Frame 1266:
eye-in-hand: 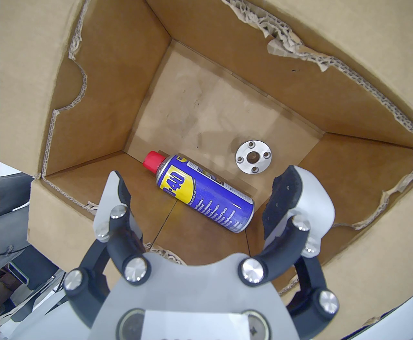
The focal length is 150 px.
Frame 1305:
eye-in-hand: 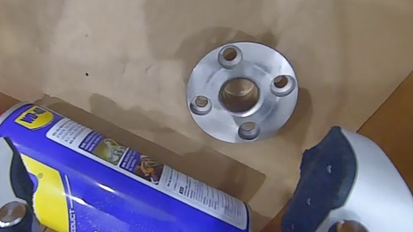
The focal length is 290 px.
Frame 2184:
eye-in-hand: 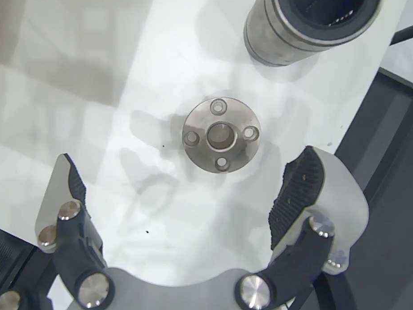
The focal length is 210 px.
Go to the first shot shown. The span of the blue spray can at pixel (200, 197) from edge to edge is 6.1 cm.
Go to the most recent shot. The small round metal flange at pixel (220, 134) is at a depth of 15.6 cm.
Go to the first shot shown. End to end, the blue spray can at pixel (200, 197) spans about 19.3 cm.
